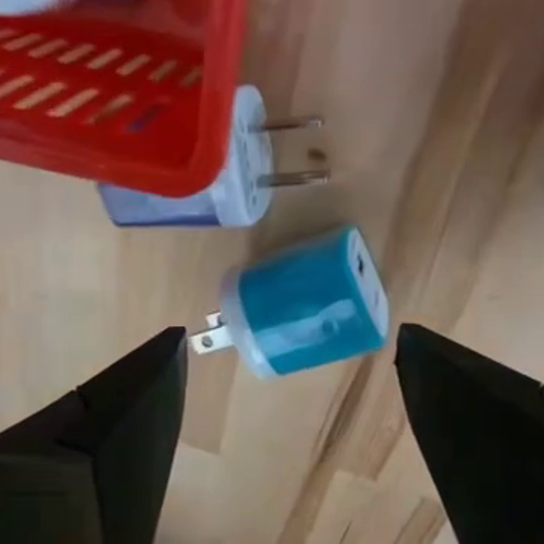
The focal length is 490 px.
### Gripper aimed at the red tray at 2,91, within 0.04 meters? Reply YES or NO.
NO

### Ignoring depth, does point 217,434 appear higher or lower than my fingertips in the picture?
lower

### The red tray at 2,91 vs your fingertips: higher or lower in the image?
higher

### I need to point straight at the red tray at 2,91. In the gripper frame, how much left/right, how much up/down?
0.063 meters to the left, 0.054 meters up

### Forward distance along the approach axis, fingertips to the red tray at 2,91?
about 0.012 meters

